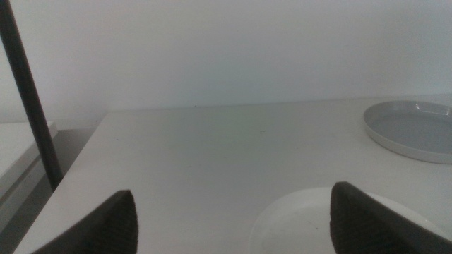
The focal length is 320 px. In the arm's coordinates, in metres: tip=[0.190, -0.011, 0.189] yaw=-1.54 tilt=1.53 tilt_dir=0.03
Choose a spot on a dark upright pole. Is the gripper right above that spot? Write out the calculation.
Dark upright pole: at (29, 99)
Where the gripper would land: below the picture
Gap right in the picture ≈ -0.244 m
Gap up in the picture ≈ 0.278 m
Picture right, in the arm's axes = (cos(yaw), sin(yaw)) = (cos(-1.54), sin(-1.54)) = (0.031, -1.000)
Picture up, in the arm's axes = (-sin(yaw), cos(yaw)) = (1.000, 0.031)
Move = gap right * picture right + gap up * picture up = -0.244 * (0.031, -1.000) + 0.278 * (1.000, 0.031) = (0.270, 0.253) m
Goal = tip + move = (0.190, -0.011) + (0.270, 0.253) = (0.460, 0.242) m
Distance to move = sqrt(0.270^2 + 0.253^2) = 0.370 m
Lined up (within 0.02 m)? 0.370 >= 0.02, so no
